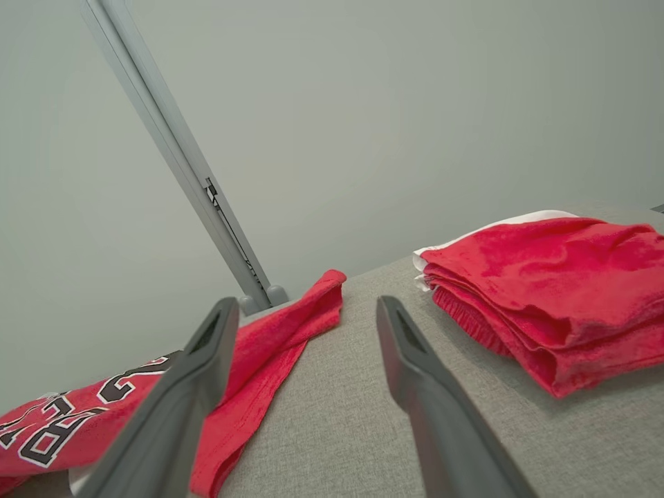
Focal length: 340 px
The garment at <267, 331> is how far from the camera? 29.7 cm
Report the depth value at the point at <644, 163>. 69.9 cm
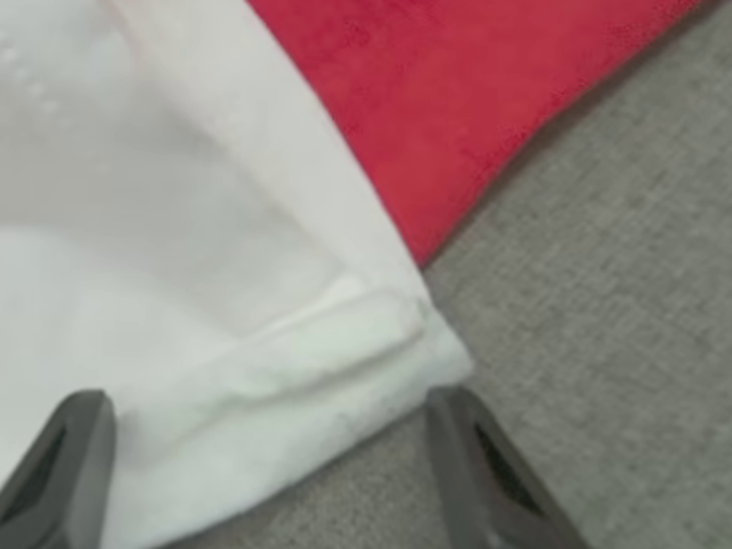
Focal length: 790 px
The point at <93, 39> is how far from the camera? 10.0 cm
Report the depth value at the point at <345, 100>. 11.7 cm
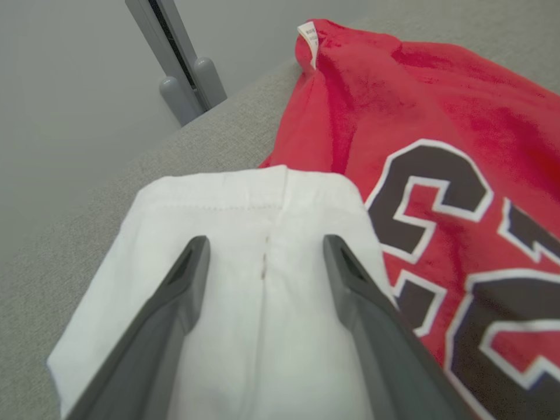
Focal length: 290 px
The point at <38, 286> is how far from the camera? 19.7 cm
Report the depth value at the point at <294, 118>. 18.7 cm
